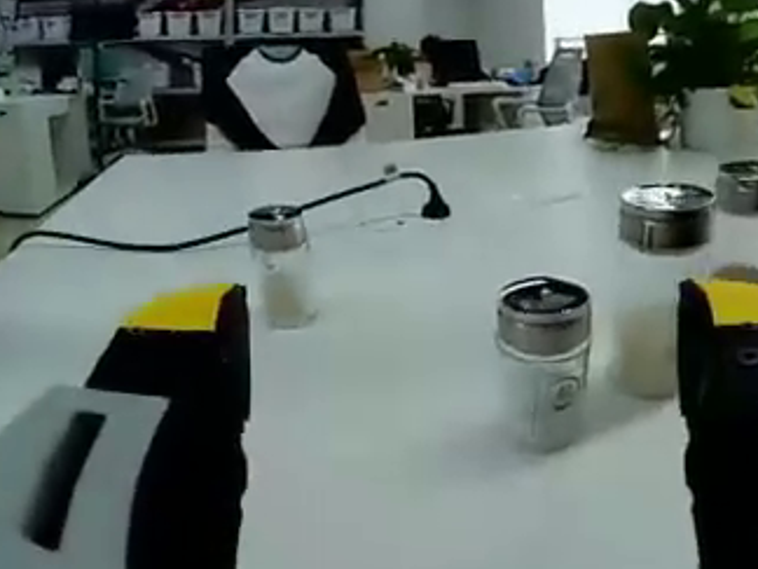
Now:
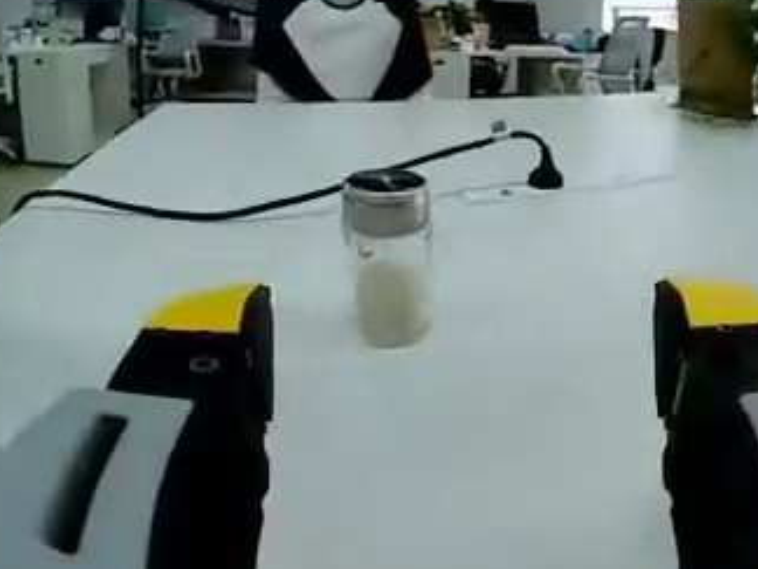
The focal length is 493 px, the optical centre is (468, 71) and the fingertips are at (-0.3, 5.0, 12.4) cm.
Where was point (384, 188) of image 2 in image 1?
[273, 218]
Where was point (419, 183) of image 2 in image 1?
[296, 215]
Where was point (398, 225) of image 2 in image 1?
[285, 244]
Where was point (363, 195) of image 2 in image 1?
[259, 222]
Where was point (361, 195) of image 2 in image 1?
[258, 223]
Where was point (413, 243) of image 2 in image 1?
[301, 258]
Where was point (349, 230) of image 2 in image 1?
[255, 249]
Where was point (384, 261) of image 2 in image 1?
[283, 272]
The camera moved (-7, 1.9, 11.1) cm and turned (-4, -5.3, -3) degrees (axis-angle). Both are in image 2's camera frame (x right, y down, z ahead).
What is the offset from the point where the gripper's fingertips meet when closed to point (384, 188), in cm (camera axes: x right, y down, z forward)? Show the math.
In image 1: (273, 218)
Lens distortion: too large to triangulate
Depth ≈ 22.9 cm
Right of the camera ≈ -4.0 cm
Down from the camera ≈ 5.6 cm
From the fingertips = (right, down, depth) - fingertips = (-4.0, 5.6, 22.9) - (-0.3, 5.0, 12.4) = (-3.7, 0.6, 10.5) cm
Between the fingers? no
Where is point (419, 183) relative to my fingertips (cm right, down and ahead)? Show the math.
In image 1: (296, 215)
Lens distortion: too large to triangulate
Depth ≈ 23.9 cm
Right of the camera = (x - centre x) · depth / focal length = (419 - 468) · 23.9 / 493 = -2.4 cm
Down from the camera = (y - centre y) · depth / focal length = (183 - 71) · 23.9 / 493 = 5.4 cm
From the fingertips = (right, down, depth) - fingertips = (-2.4, 5.4, 23.9) - (-0.3, 5.0, 12.4) = (-2.1, 0.4, 11.5) cm
Between the fingers? no
